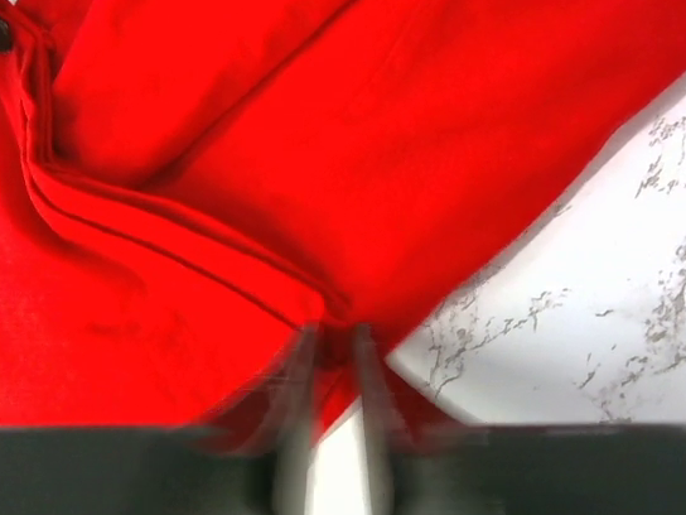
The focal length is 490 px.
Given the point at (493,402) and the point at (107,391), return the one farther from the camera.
the point at (107,391)
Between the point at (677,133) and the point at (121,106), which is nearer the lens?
the point at (677,133)
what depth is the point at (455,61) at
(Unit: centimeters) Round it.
14 cm
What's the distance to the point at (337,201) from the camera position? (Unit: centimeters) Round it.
15 cm
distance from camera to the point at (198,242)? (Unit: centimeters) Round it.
16 cm
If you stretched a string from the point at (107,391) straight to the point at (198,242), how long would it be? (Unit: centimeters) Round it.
7 cm
